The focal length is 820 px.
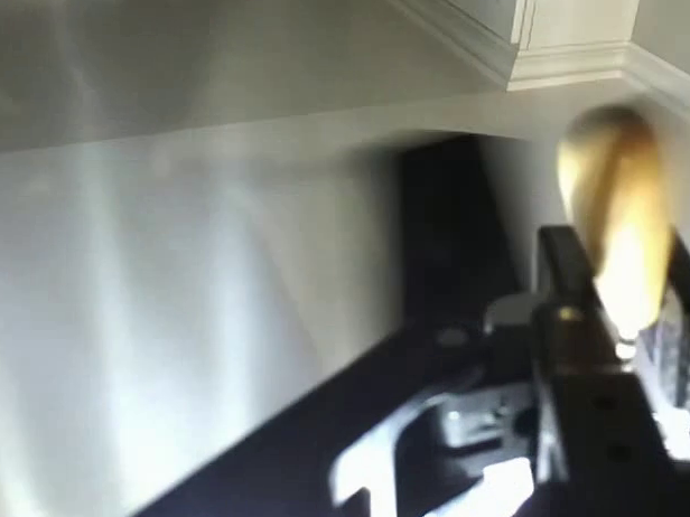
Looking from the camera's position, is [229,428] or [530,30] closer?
[229,428]

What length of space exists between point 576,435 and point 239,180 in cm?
128.8

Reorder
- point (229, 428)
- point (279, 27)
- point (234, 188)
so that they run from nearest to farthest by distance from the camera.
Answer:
point (229, 428) → point (234, 188) → point (279, 27)

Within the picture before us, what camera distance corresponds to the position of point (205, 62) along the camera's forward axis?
1723mm

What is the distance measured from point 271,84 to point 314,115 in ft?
0.50

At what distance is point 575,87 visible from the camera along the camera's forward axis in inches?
69.72

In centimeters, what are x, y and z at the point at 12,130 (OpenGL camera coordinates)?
(-54.0, 21.5, -144.1)

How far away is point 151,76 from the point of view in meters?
1.65

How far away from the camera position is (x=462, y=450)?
4.87 inches

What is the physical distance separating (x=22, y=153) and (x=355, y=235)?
21.82 inches

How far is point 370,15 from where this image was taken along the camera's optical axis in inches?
79.80

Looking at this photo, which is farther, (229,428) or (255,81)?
(255,81)

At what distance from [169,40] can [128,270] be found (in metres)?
0.81

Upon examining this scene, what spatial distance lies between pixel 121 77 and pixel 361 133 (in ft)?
1.59

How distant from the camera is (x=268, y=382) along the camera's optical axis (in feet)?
3.27

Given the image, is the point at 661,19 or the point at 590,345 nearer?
the point at 590,345

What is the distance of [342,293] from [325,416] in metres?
1.03

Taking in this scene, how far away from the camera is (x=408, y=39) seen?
1919mm

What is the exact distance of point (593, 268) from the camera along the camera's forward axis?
141 mm

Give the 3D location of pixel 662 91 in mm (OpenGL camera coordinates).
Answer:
(734, 387, -1806)

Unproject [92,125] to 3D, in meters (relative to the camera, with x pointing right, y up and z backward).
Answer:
(-0.425, 0.229, -1.471)

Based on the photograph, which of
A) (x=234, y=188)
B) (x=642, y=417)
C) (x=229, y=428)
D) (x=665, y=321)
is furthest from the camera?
(x=234, y=188)

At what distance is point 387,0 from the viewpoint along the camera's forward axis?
6.991ft
